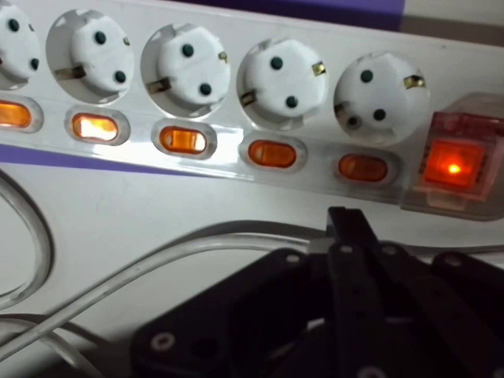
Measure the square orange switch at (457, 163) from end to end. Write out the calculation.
Actual size ≈ 2.3 cm
Edges: (427, 158), (480, 167)
Size in the image = √((480 - 427)² + (167 - 158)²) = 54 px
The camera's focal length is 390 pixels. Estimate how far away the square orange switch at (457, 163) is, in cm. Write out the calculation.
Depth = focal length × actual size / size in the image = 390 × 2.3 / 54 = 16.6 cm
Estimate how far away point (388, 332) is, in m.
0.08
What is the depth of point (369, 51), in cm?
15.7
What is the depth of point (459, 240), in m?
0.23
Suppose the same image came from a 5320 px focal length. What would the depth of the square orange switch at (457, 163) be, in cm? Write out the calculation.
Depth = focal length × actual size / size in the image = 5320 × 2.3 / 54 = 226.6 cm
